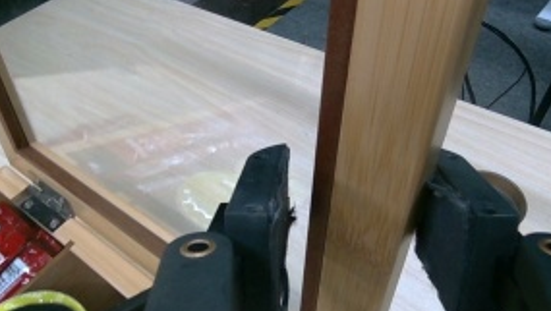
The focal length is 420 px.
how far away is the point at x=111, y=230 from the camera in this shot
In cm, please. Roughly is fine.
Roughly 21 cm from the viewpoint.
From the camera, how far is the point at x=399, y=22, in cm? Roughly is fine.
That's 7 cm.
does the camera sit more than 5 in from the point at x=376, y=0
nope
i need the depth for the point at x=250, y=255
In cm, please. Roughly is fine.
The depth is 7 cm.
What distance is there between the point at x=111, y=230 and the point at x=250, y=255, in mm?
The distance is about 155 mm.
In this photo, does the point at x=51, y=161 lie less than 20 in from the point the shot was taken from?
yep
